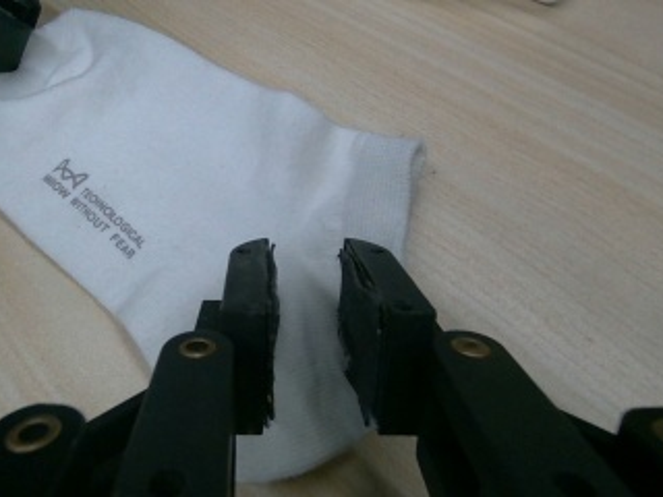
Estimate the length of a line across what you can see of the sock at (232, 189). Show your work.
Physical size ≈ 8.3 cm
Endpoints: (104, 305), (318, 113)
Size in the image = √((318 - 104)² + (305 - 113)²) = 288 px
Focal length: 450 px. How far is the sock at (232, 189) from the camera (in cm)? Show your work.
Distance from the camera = focal length · physical size / size in the image = 450 · 8.3 / 288 = 13.0 cm
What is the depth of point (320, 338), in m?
0.093
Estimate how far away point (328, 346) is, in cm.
9.2
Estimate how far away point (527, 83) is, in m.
0.132
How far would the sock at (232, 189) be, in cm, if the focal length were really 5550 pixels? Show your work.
Distance from the camera = focal length · physical size / size in the image = 5550 · 8.3 / 288 = 159.9 cm
